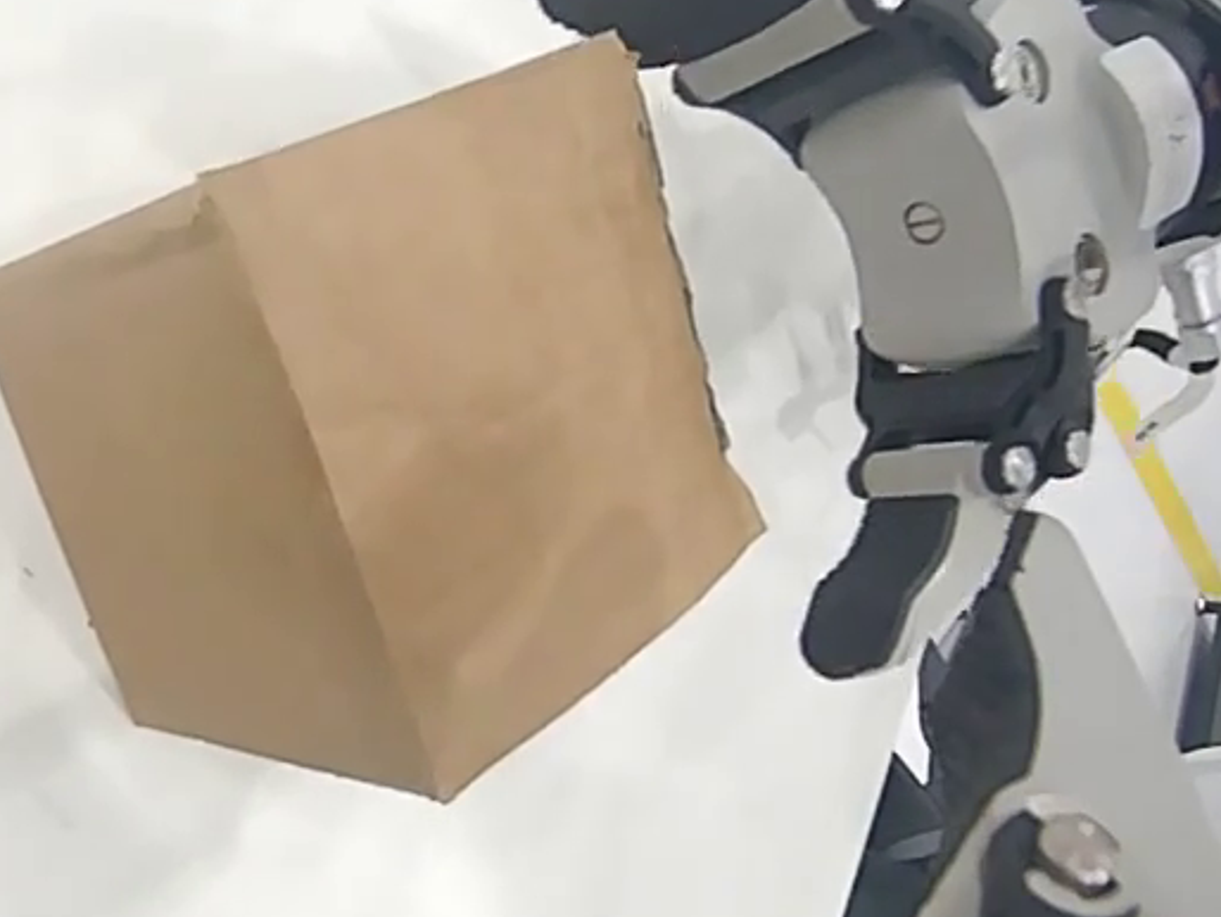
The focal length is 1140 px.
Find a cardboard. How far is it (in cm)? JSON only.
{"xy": [367, 419], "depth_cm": 13.4}
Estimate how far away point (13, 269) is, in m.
0.170
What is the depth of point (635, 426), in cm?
16.5
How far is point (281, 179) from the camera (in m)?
0.127
